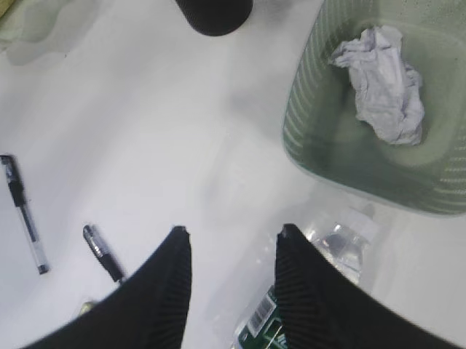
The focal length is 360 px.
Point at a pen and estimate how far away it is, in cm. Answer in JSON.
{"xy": [15, 183], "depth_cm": 41.6}
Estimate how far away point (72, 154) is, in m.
0.415
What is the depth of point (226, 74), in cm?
39.2
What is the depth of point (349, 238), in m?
0.294
